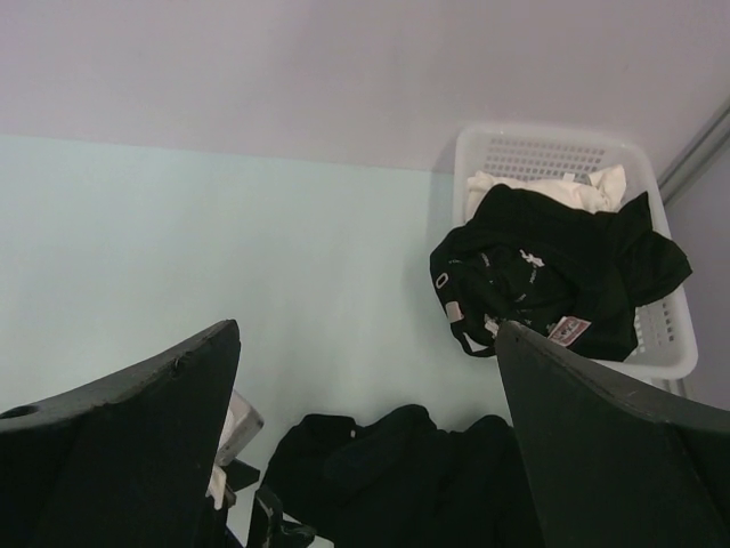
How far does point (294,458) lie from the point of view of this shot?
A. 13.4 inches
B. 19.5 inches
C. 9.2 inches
B
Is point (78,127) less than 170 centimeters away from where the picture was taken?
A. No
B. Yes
B
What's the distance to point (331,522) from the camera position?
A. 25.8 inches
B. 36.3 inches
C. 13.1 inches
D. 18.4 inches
D
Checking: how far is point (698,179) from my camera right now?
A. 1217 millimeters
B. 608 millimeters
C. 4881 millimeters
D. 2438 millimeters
B
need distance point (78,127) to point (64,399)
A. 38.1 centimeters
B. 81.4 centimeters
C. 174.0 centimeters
B
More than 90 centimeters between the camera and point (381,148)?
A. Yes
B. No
B
